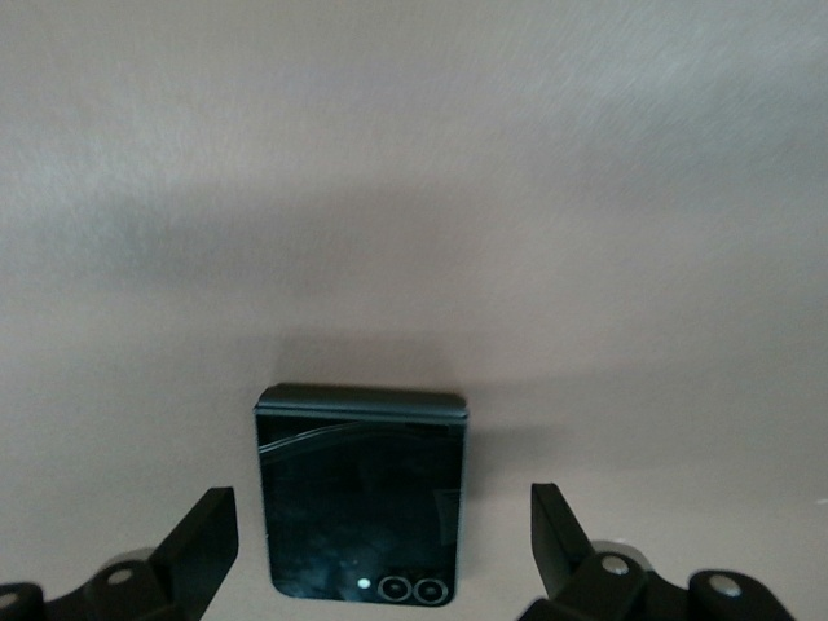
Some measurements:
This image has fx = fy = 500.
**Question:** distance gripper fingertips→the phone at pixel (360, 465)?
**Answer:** 1.2 centimetres.

